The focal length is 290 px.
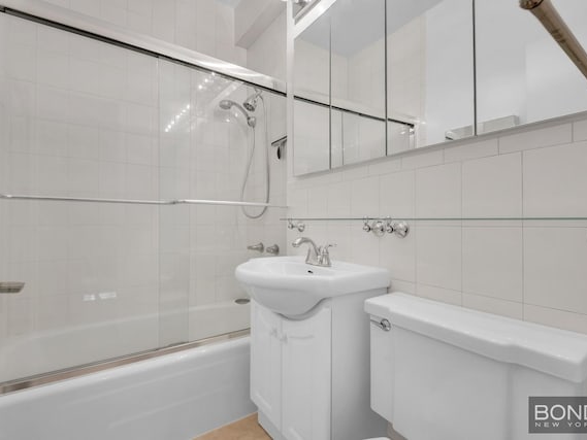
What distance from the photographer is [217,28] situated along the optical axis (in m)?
2.30

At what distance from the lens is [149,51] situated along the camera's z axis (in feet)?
4.77

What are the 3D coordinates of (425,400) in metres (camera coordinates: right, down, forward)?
(0.33, 0.46, 0.76)

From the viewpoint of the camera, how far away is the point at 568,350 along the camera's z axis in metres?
0.60

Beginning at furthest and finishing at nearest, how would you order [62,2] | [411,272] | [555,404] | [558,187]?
1. [62,2]
2. [411,272]
3. [558,187]
4. [555,404]

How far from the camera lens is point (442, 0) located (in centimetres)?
99

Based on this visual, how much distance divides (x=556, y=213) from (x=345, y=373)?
29.3 inches

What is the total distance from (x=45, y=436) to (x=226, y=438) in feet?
2.27

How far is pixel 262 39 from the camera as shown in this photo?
2.24 meters

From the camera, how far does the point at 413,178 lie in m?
1.06

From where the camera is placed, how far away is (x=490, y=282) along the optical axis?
0.85 m

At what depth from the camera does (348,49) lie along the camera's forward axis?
4.44ft

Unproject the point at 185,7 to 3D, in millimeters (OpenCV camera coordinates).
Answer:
(-821, -1600, 2142)

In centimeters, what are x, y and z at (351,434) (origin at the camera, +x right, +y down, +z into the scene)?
(19, 73, 99)

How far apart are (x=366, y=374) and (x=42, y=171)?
1654mm

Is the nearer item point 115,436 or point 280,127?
point 115,436

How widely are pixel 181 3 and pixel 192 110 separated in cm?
118

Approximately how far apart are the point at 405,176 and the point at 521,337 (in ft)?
1.99

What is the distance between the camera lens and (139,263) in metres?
1.54

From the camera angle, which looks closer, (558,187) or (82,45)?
(558,187)

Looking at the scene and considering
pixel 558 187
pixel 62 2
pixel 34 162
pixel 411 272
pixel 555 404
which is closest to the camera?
pixel 555 404

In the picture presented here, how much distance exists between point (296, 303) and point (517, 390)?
1.87ft

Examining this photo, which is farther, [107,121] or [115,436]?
[107,121]
